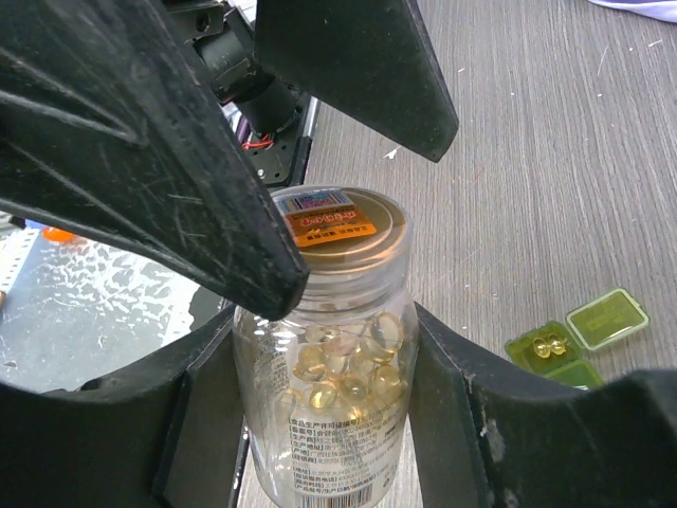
**Question:** Depth reading at the point at (311,363) in inches? Reply in plain English.
**Answer:** Somewhere near 3.8 inches.

**Question:** How far away does the point at (166,435) sit from the point where this was shot in inches? Reply in plain English.
**Answer:** 2.8 inches.

**Question:** The point at (342,285) and the point at (568,148): which of them is farther from the lens? Reply in plain English.
**Answer:** The point at (568,148) is the more distant one.

**Question:** between the point at (490,125) and the point at (453,130) which is further from camera
Reply in plain English.
**Answer:** The point at (490,125) sits farther back.

**Question:** Give me the depth of the point at (157,381). I need it in inches. Reply in plain English.
**Answer:** Its depth is about 3.0 inches.

**Question:** How long would a straight line from the point at (342,285) to the point at (166,435) be in inches? Reply in plain English.
**Answer:** Straight line: 1.7 inches.

